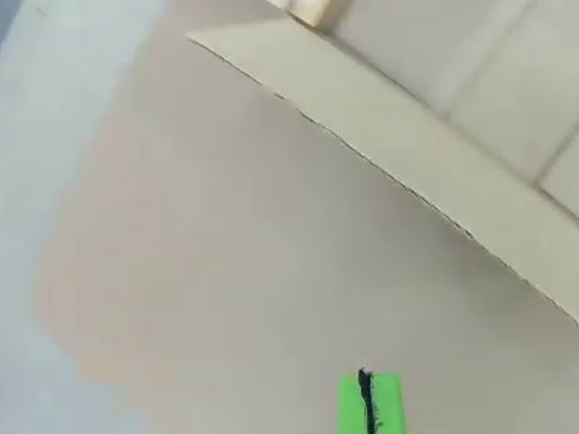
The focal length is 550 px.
(1) The box @ (549,70) vs the surface at (387,363): is the first one nearer the camera? True or false?
Solution: true
(2) What's the distance to the surface at (290,387) from the camera position?
Solution: Depth: 542 mm.
(3) Let me know whether the surface at (436,154) is farther from the camera than 160 mm. True or false?
Solution: true
